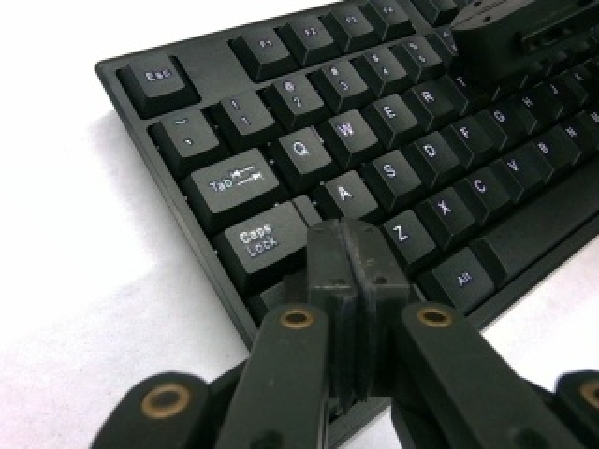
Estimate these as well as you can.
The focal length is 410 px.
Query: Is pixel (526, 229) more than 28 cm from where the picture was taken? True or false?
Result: false
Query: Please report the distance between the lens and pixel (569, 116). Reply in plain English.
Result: The camera sees pixel (569, 116) at a depth of 16.6 cm.
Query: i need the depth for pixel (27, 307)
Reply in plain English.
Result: Pixel (27, 307) sits 10.7 cm from the camera.
